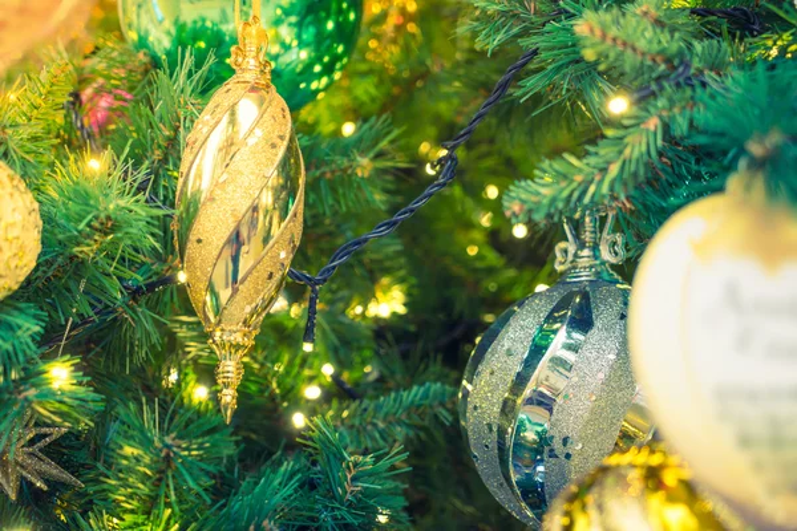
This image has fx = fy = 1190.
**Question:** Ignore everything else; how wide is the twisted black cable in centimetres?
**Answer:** 0.3 cm

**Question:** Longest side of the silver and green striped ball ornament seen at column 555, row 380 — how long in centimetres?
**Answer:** 10.8 cm

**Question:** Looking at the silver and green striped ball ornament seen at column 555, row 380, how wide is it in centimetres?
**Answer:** 6.3 cm

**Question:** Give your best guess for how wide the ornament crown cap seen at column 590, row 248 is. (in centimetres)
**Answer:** 2.3 cm

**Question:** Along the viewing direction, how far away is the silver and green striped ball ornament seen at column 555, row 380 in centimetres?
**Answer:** 40.7 cm

